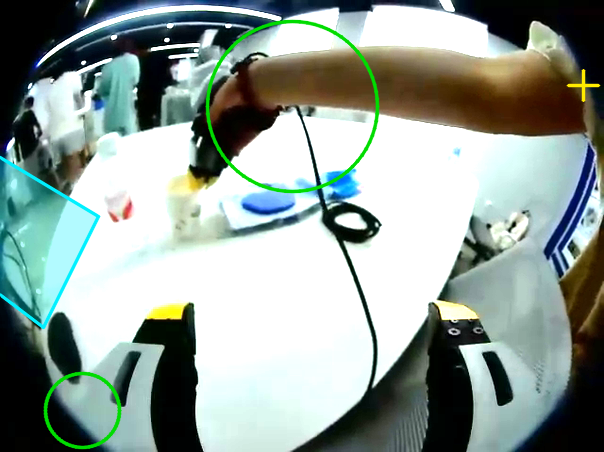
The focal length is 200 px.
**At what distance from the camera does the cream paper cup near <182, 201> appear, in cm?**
22.9 cm.

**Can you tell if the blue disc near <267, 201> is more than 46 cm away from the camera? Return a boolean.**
False

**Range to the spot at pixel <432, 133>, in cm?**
187.0 cm.

